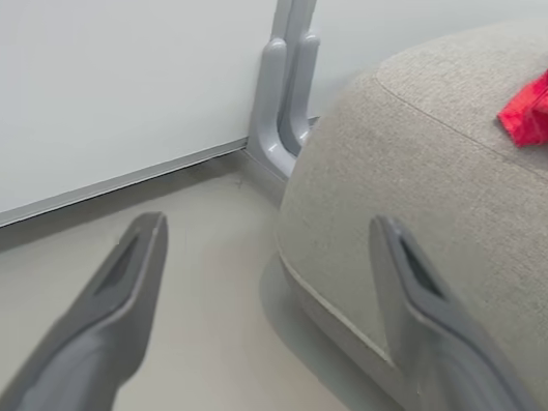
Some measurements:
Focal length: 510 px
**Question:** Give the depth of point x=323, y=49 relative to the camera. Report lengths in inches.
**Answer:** I'd estimate 31.1 in.

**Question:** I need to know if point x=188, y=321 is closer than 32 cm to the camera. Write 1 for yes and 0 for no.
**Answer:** 0

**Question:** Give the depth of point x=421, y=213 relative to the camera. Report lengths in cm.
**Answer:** Somewhere near 39.9 cm.

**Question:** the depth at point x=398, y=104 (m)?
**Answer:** Somewhere near 0.423 m.

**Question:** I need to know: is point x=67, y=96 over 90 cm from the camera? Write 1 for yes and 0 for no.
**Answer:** 0

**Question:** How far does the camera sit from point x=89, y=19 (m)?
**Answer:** 0.493 m from the camera.

